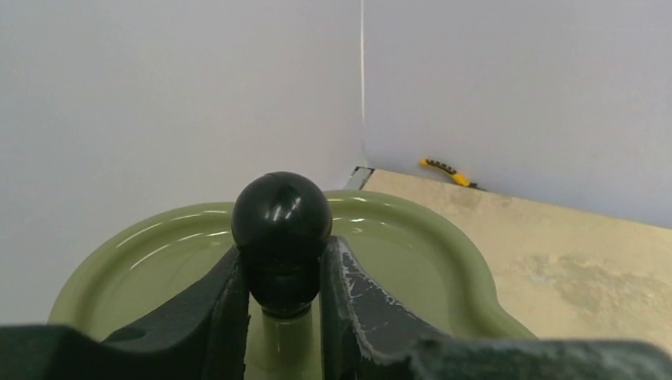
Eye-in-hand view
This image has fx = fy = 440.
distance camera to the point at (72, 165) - 271 mm
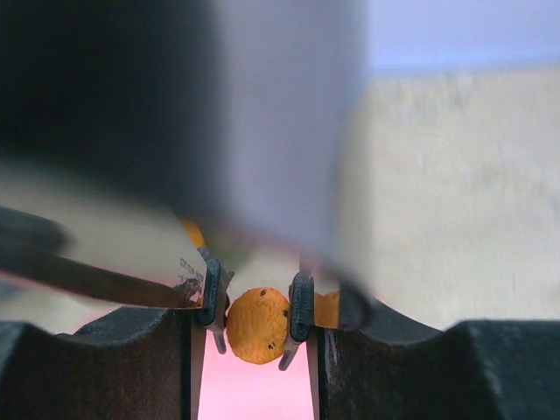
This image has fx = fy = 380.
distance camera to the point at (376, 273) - 375 mm
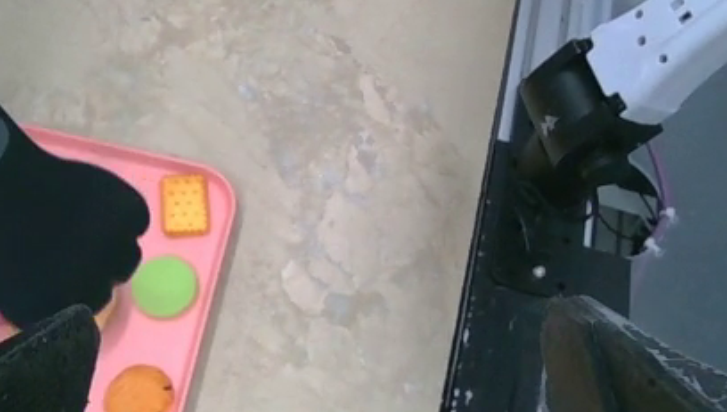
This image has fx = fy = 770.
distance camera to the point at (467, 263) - 590 mm
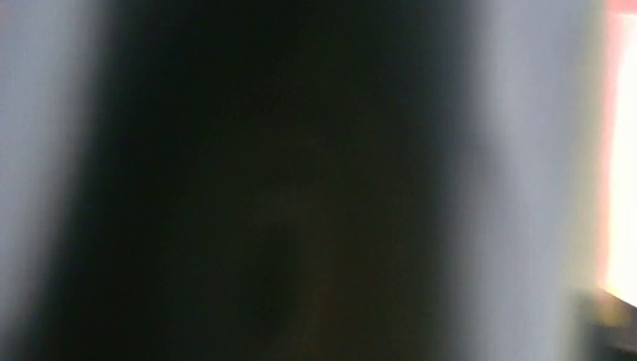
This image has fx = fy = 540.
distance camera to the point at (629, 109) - 250 mm
